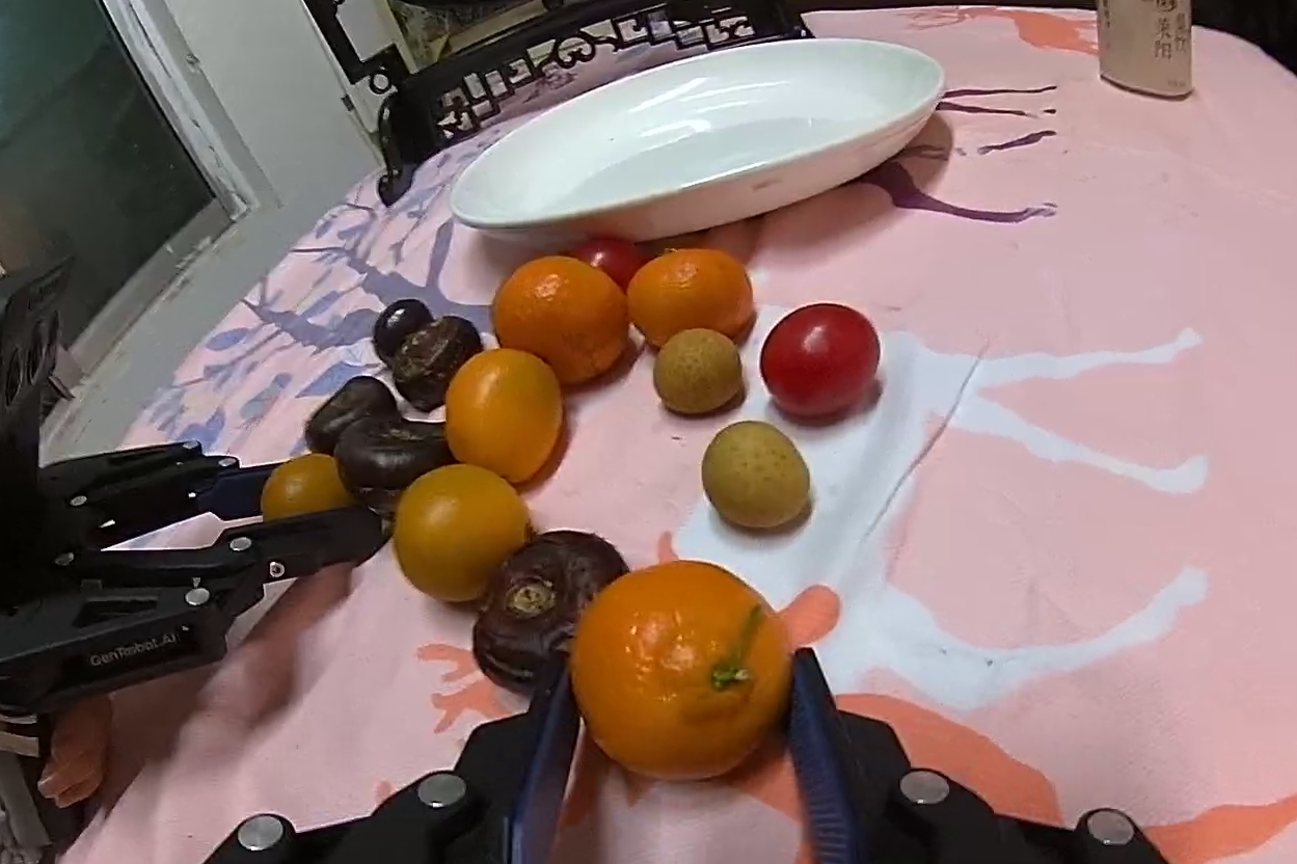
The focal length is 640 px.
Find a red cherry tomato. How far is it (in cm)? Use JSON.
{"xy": [818, 360], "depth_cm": 15.5}
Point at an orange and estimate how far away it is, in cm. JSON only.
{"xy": [680, 660], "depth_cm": 10.3}
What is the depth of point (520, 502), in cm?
15.9
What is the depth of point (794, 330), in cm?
15.9
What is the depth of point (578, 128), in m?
0.35
